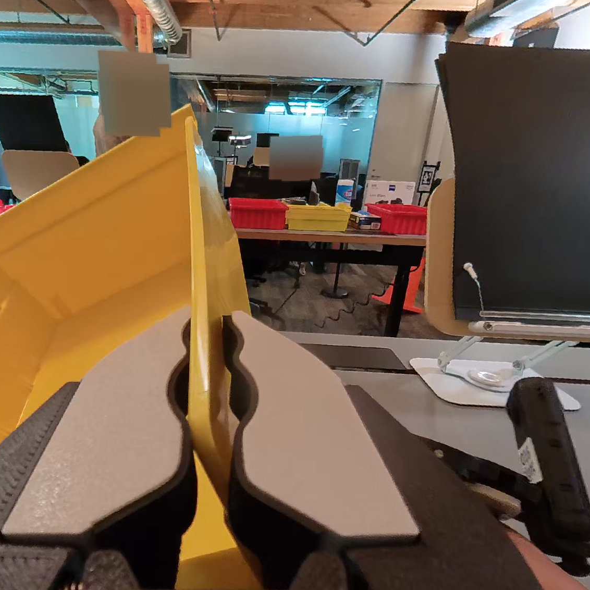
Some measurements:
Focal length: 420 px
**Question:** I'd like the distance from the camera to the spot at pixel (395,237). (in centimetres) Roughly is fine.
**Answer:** approximately 202cm

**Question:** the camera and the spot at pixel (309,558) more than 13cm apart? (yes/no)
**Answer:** no

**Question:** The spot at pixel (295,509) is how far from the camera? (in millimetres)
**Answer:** approximately 65mm

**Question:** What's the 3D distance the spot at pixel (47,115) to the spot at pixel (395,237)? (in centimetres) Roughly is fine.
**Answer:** approximately 156cm

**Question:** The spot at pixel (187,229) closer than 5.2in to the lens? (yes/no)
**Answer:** no

